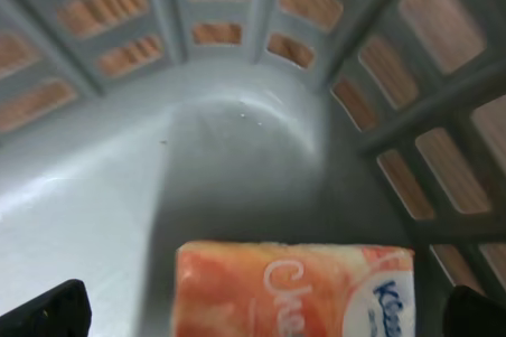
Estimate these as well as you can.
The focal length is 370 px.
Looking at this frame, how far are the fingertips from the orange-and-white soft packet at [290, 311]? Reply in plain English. The straight-line distance between the gripper tips and the orange-and-white soft packet at [290, 311] is 0.7 cm.
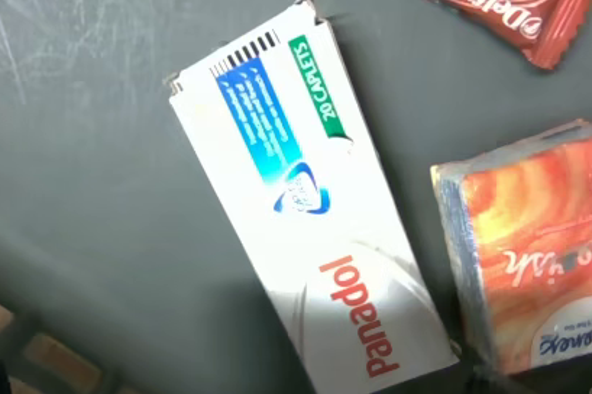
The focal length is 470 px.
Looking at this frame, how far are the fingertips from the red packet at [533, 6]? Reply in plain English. The straight-line distance between the gripper tips and the red packet at [533, 6] is 13.1 cm.
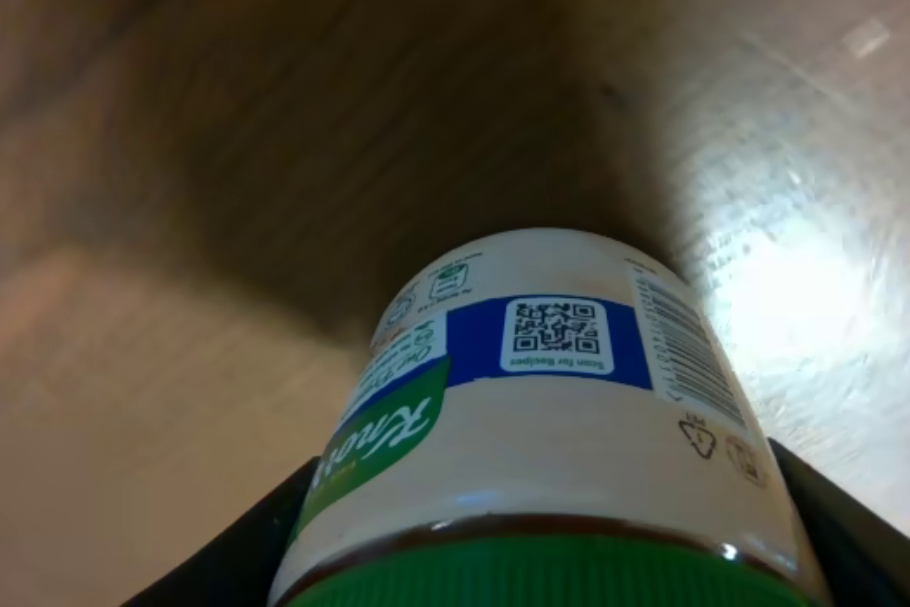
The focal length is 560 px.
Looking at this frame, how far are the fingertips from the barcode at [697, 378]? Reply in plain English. The straight-line distance between the gripper tips and the barcode at [697, 378] is 4.2 cm.
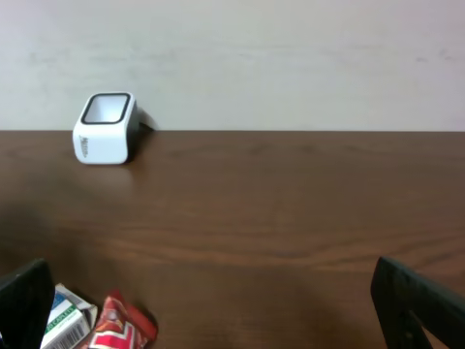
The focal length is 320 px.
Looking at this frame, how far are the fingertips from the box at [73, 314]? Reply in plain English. The straight-line distance between the gripper tips and the box at [73, 314] is 20.1 cm.
